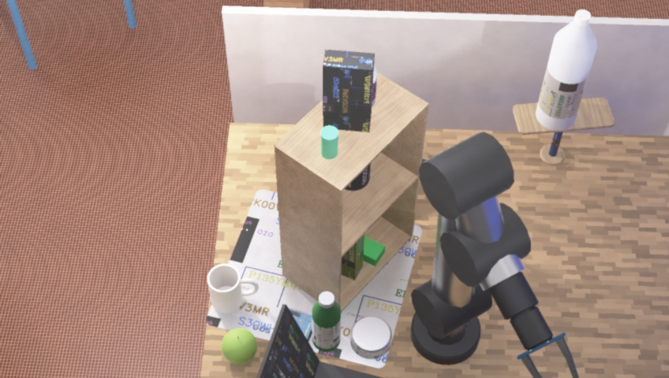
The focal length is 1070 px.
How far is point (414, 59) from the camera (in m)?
2.511
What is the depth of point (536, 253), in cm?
233.3
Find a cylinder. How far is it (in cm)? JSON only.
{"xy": [329, 142], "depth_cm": 187.4}
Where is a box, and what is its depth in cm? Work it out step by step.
Pixel: (347, 90)
Edges: (323, 89), (372, 92)
Span in pixels = √((372 - 323)² + (92 - 89)²) = 49 px
True span ≈ 8.5 cm
Depth = focal length × true span / span in pixels = 1070 × 8.5 / 49 = 185.6 cm
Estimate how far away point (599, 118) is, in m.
2.366
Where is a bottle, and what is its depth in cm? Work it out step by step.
Pixel: (566, 73)
Edges: (547, 64), (588, 74)
Span in pixels = √((588 - 547)² + (74 - 64)²) = 42 px
True span ≈ 8.5 cm
Depth = focal length × true span / span in pixels = 1070 × 8.5 / 42 = 216.5 cm
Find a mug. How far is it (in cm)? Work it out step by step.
Pixel: (227, 288)
Edges: (212, 268), (242, 302)
Span in pixels = √((242 - 212)² + (302 - 268)²) = 45 px
True span ≈ 9.5 cm
Depth = focal length × true span / span in pixels = 1070 × 9.5 / 45 = 225.9 cm
